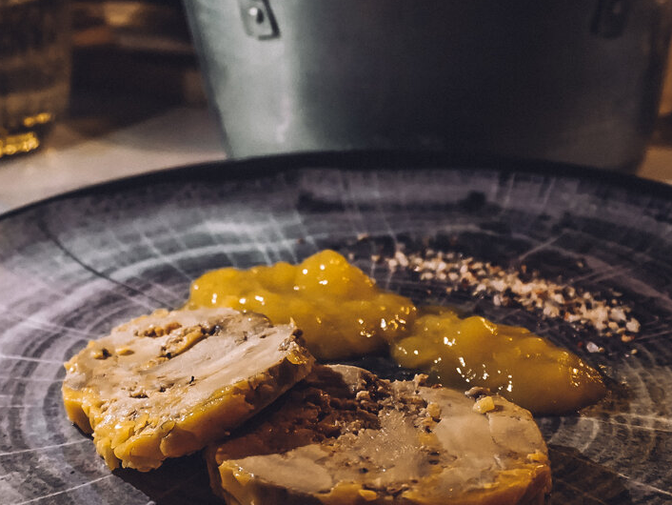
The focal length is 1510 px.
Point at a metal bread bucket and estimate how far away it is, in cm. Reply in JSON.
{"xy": [442, 6], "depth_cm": 40.4}
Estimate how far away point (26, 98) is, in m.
0.49
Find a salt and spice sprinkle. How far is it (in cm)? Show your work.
Location: (522, 292)
Opposite edges: (377, 256), (638, 329)
Size in the image = sqrt((638 - 377)^2 + (329 - 256)^2) = 271 px
True size ≈ 7.0 cm
Distance = focal length * true size / size in the image = 1510 * 7.0 / 271 = 39.0 cm
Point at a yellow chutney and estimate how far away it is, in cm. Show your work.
Location: (405, 331)
Opposite edges: (202, 276), (604, 393)
Size in the image = sqrt((604 - 202)^2 + (393 - 276)^2) = 419 px
True size ≈ 10.3 cm
Distance = focal length * true size / size in the image = 1510 * 10.3 / 419 = 37.1 cm
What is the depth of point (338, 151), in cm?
43.3
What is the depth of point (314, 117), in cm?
43.2
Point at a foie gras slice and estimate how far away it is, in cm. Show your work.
Location: (384, 466)
Opposite edges: (209, 463), (549, 469)
Size in the image = sqrt((549 - 209)^2 + (469 - 463)^2) = 340 px
True size ≈ 7.2 cm
Distance = focal length * true size / size in the image = 1510 * 7.2 / 340 = 32.0 cm
